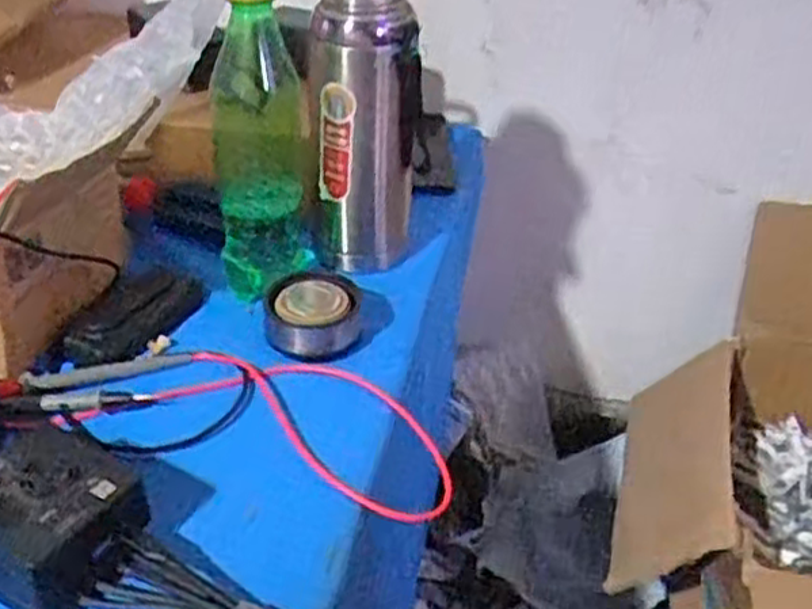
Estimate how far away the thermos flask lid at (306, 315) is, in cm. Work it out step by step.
Opposite edges: (263, 316), (361, 316)
Physical size ≈ 6.8 cm
Size in pixels = 361 − 263 = 98 px
Focal length ≈ 900 px
Depth = focal length × physical size ÷ size in pixels = 900 × 6.8 ÷ 98 = 62.4 cm
